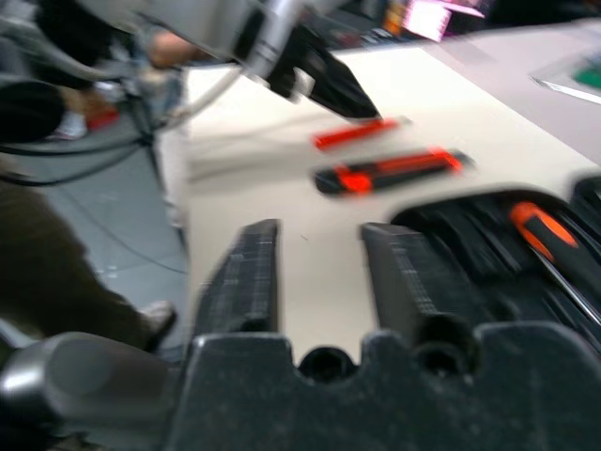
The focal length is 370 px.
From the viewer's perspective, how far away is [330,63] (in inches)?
11.22

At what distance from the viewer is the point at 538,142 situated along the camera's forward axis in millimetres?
366

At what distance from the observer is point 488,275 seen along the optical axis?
0.223 meters

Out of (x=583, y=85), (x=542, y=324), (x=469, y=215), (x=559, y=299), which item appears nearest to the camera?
(x=542, y=324)

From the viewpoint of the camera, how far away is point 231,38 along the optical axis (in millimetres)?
257

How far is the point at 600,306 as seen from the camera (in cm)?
20.1

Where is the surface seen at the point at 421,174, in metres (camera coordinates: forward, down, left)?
(0.317, -0.042, -0.107)

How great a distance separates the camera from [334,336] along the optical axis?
218mm

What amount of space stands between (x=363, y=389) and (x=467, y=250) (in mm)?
208

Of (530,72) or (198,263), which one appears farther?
(530,72)

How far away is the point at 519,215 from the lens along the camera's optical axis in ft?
0.830

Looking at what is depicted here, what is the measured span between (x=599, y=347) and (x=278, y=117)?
13.92 inches

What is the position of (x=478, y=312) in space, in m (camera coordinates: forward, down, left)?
(0.075, 0.018, -0.037)

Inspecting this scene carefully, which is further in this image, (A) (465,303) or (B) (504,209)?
(B) (504,209)

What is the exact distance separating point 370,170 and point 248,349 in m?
0.268

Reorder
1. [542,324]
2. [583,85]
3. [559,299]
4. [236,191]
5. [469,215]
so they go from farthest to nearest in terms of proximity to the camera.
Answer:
[583,85], [236,191], [469,215], [559,299], [542,324]

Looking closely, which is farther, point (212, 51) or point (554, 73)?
point (554, 73)

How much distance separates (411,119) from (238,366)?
16.04 inches

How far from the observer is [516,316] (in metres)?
0.198

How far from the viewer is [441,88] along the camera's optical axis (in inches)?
18.86

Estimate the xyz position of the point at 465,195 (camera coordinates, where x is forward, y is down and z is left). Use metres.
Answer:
(0.271, -0.020, -0.124)

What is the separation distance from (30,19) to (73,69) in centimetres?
3.5

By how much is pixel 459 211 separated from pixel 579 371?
22.5 cm
